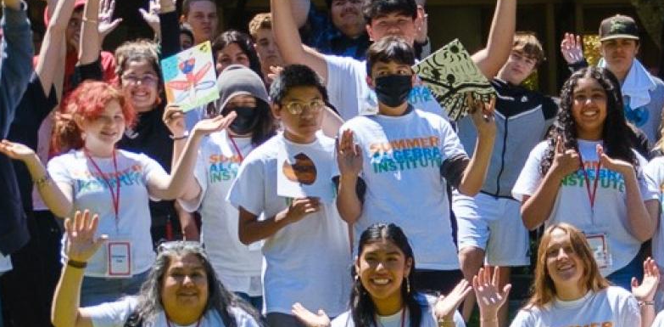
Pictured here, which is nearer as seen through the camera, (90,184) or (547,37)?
(90,184)

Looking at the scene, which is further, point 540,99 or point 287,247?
point 540,99

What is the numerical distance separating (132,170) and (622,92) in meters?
2.66

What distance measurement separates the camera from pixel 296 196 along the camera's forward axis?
7.15 metres

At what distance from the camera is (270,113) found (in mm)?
7892

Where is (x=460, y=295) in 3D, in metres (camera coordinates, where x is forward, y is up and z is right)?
(6.38, -0.46, 0.45)

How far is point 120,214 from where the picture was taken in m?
7.38

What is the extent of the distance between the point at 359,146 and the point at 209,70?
3.01ft

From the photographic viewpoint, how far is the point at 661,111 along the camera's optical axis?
895 cm

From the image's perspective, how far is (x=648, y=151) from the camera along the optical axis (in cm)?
792

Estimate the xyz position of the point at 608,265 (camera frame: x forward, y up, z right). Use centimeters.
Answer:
(747, -42, 114)

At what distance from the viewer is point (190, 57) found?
25.5 feet

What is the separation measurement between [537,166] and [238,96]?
132 centimetres

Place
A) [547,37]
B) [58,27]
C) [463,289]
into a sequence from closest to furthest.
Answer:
[463,289], [58,27], [547,37]

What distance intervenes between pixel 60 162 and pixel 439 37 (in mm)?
7226

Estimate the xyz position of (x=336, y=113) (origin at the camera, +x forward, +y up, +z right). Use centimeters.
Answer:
(794, 22, 2)

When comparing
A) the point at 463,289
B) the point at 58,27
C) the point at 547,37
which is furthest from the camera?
the point at 547,37

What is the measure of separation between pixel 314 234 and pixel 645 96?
94.5 inches

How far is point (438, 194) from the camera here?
740 cm

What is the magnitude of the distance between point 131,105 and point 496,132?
1605 millimetres

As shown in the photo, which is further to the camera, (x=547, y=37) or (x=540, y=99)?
(x=547, y=37)

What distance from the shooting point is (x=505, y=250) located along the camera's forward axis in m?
8.19

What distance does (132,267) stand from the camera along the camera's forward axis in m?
7.40
